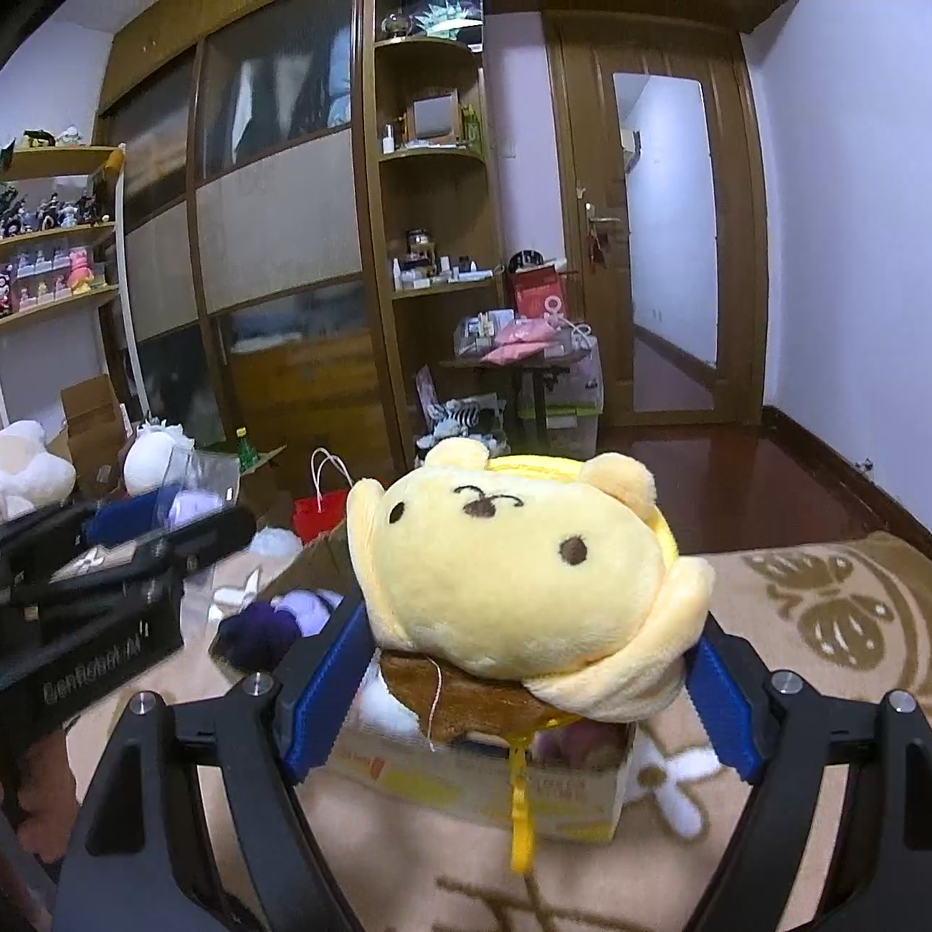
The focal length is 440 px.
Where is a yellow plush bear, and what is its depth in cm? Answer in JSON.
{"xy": [545, 583], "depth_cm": 9.0}
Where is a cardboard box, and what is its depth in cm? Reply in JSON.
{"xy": [462, 781], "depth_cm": 17.0}
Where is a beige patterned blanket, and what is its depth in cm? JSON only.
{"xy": [868, 619], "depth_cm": 28.9}
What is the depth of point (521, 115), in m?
1.374
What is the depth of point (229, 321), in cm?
126.3
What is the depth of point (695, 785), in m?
0.207
